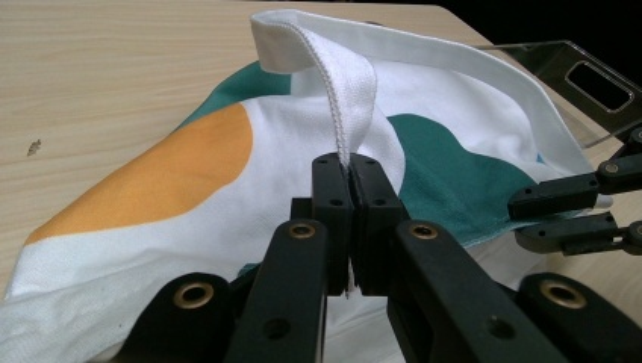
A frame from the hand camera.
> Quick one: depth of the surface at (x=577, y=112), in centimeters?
approximately 51.7 cm
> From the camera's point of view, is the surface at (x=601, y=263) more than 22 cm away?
yep
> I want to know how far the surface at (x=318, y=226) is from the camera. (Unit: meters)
approximately 0.077 m
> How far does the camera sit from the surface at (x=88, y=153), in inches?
approximately 9.5 in
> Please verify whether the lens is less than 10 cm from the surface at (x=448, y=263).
yep
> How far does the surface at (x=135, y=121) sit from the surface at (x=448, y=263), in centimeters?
approximately 28.1 cm
